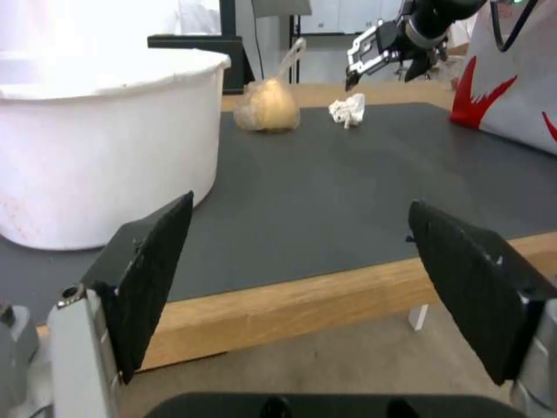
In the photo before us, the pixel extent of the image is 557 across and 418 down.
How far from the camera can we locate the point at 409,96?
690 millimetres

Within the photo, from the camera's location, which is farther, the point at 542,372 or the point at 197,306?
the point at 197,306

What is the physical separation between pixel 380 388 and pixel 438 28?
3.224ft

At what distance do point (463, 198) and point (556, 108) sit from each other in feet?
0.61

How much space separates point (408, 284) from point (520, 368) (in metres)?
0.12

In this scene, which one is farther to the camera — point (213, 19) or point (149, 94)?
point (213, 19)

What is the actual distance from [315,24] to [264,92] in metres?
2.75

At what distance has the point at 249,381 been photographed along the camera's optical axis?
1.05 metres

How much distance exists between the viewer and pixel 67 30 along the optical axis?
641mm

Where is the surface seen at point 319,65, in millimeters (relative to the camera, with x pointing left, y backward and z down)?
(-474, -3201, -1242)

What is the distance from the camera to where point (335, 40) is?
10.361 feet

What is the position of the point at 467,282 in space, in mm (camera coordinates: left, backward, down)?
(-62, -91, 17)

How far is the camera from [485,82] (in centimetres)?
42.1

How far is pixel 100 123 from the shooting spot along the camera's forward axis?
0.548 feet

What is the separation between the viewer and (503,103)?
0.40 m

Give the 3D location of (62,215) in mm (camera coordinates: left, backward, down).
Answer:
(143, -186, 2)

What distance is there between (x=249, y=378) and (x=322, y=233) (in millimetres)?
957

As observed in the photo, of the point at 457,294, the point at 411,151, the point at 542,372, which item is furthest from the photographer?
the point at 411,151

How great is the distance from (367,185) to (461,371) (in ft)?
3.78

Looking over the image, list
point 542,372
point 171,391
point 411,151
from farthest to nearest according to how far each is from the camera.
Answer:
point 171,391 → point 411,151 → point 542,372

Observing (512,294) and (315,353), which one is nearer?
(512,294)

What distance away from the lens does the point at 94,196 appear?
18.7cm

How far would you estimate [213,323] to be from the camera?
0.17 metres
